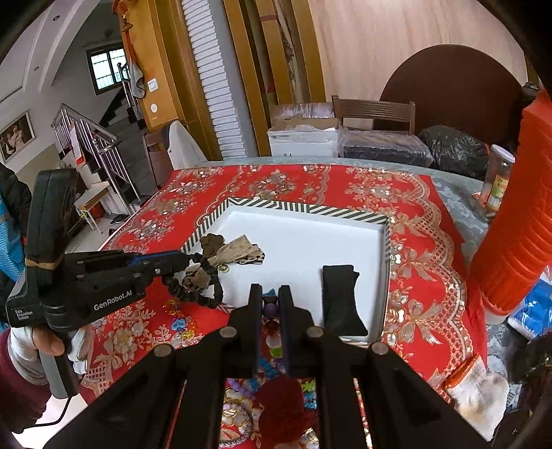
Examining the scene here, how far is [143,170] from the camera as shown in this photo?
2.465 m

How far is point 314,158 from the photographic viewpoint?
63.9 centimetres

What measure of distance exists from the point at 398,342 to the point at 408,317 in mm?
40

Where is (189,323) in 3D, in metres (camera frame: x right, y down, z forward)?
(-0.113, 0.129, 0.280)

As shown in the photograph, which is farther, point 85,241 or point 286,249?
point 85,241

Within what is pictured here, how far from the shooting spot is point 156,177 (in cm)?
134.8

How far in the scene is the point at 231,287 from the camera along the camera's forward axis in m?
0.317

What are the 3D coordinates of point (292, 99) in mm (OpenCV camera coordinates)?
(136, -708, 923)

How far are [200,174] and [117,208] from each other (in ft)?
7.825

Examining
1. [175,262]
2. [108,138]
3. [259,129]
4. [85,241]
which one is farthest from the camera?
[85,241]

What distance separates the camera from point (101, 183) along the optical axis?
2.112 m

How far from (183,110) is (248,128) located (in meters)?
0.431

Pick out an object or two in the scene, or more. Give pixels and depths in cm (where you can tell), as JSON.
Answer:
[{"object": "white cloth", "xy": [480, 397]}, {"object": "black ruffled hair tie", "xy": [197, 287]}, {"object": "tall orange bottle", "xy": [518, 214]}, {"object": "black band", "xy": [340, 297]}, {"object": "red pom-pom", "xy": [286, 401], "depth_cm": 16.5}]

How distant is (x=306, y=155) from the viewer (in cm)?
71.0

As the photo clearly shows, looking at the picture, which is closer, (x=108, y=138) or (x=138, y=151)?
(x=108, y=138)

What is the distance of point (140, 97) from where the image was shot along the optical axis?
1.000m

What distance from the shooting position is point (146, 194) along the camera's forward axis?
2255 millimetres

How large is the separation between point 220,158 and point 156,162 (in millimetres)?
468
